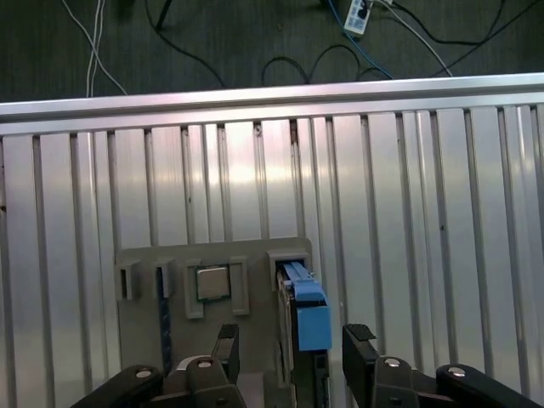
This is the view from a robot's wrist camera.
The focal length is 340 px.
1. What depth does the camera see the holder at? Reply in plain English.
35.8 centimeters or so.
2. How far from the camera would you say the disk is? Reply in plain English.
I'd estimate 20.8 centimeters.
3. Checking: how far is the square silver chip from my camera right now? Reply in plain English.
Roughly 34.7 centimeters.
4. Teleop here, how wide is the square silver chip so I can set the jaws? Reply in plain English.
Maybe 3.4 centimeters.
